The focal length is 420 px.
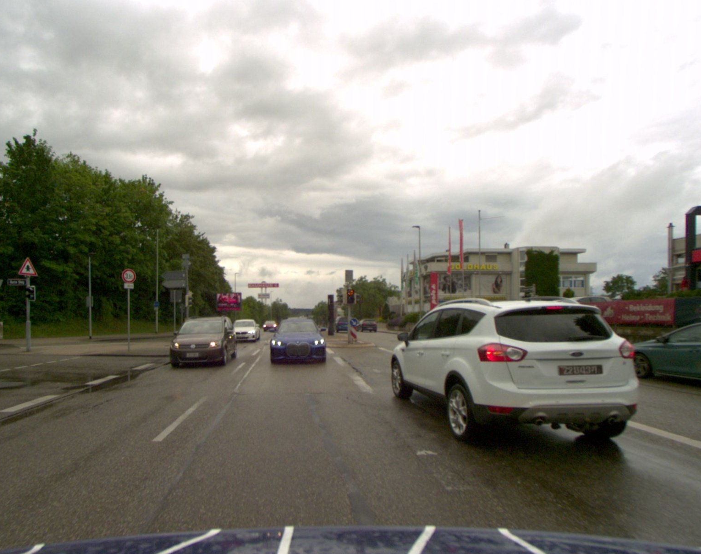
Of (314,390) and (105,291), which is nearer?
(314,390)

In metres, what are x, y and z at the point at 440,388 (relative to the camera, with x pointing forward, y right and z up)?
(5.57, 1.12, -1.48)

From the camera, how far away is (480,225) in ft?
106

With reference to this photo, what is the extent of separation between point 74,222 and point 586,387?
36979 mm

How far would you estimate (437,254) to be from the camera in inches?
2994

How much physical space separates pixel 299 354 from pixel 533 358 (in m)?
9.22

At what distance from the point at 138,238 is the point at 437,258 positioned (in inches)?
2072

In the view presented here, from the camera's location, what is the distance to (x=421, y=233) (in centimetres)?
4220

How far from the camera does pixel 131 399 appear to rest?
7798 mm

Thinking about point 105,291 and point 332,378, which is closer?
point 332,378

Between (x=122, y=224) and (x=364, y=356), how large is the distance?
97.5 feet

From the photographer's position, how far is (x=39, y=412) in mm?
6668

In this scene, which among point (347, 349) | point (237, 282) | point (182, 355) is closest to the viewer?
point (182, 355)

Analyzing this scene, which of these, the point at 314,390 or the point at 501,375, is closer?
the point at 501,375

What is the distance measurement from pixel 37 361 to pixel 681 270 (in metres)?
44.2

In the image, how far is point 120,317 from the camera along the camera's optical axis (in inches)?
1584

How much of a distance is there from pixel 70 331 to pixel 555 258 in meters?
67.6

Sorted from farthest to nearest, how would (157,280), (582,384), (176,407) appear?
(157,280) > (176,407) > (582,384)

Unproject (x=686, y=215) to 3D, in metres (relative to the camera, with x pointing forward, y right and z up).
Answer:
(35.41, 24.19, 4.23)

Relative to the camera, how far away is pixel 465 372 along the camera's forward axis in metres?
4.90

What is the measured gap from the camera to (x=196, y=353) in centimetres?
1192

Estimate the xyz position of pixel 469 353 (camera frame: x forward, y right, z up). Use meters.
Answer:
(4.90, 1.29, -0.88)

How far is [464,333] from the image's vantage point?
523 cm
